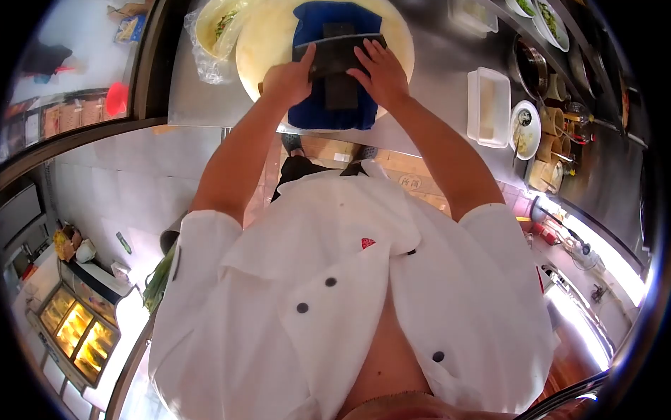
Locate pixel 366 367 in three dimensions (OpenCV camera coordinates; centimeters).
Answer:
(2.7, 13.1, 14.5)

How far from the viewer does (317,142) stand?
4.414 ft

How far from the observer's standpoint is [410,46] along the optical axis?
0.435 meters

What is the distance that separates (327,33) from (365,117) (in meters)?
0.234

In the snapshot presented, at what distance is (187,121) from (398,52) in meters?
0.646

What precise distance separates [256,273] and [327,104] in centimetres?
40.0

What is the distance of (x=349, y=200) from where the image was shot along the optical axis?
34.4 cm

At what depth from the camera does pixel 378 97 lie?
414 millimetres

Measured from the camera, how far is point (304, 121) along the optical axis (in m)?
0.487

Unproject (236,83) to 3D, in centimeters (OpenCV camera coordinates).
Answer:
(-28.5, -36.4, 50.3)

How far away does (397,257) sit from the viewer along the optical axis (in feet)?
0.801

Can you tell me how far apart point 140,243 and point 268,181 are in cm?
165.4

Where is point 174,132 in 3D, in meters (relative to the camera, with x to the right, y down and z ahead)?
(-1.203, -0.572, 1.227)

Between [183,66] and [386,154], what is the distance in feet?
4.484

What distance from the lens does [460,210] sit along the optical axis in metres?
0.311

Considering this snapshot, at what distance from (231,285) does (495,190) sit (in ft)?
1.242

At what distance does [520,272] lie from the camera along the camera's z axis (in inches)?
7.04

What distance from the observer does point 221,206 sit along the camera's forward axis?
0.302m
